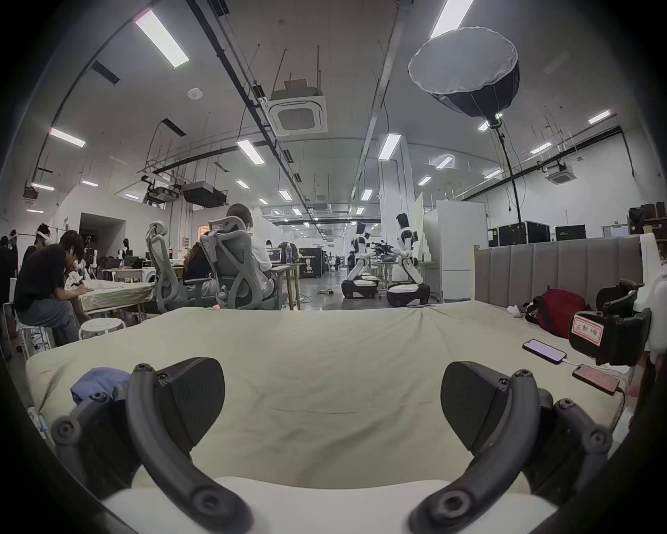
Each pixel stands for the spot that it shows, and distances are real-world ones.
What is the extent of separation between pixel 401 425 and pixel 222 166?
330.99 inches

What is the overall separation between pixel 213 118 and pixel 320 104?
380.9 centimetres

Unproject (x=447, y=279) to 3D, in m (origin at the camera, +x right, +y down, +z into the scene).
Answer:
(1.908, 0.203, 2.970)

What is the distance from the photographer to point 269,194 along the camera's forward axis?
25.188 ft

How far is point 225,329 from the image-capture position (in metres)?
0.735

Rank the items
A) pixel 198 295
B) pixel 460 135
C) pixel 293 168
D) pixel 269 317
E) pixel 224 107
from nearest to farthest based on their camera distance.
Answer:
1. pixel 269 317
2. pixel 198 295
3. pixel 224 107
4. pixel 460 135
5. pixel 293 168

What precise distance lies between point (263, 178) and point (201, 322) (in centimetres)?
754.7

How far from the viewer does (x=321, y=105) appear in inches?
96.91

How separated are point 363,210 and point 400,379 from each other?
7.757 metres

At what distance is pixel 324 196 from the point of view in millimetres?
8243

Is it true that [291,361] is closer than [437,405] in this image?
No

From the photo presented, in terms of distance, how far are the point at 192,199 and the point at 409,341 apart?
25.288ft

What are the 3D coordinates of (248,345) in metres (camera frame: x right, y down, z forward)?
(-0.291, 0.263, 0.600)

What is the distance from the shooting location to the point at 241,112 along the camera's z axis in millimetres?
3794

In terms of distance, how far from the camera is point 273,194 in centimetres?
775.0

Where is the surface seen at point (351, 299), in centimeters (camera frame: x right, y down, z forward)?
(33.6, 62.9, 389.7)

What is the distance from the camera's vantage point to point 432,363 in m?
0.448

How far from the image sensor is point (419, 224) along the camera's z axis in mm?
3721

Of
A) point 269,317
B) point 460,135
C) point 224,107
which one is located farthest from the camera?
point 460,135

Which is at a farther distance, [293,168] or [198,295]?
[293,168]

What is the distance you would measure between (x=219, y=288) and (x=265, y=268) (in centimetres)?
37.7

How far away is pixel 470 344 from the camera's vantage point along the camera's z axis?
1.716ft

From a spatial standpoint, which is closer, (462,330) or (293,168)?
(462,330)
